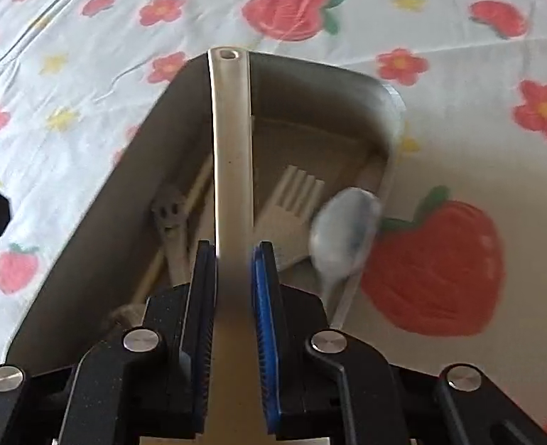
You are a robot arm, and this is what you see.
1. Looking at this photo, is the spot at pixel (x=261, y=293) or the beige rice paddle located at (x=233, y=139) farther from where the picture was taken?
The beige rice paddle located at (x=233, y=139)
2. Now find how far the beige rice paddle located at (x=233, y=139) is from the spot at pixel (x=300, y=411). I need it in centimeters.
8.5 cm
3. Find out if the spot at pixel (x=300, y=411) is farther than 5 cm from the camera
Yes
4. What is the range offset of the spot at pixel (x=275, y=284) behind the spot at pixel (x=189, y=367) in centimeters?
2.2 cm
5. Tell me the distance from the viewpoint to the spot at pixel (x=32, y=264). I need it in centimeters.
23.8 cm
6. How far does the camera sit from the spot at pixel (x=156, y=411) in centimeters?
7.1 cm
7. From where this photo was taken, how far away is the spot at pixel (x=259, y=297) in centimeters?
10.1 cm
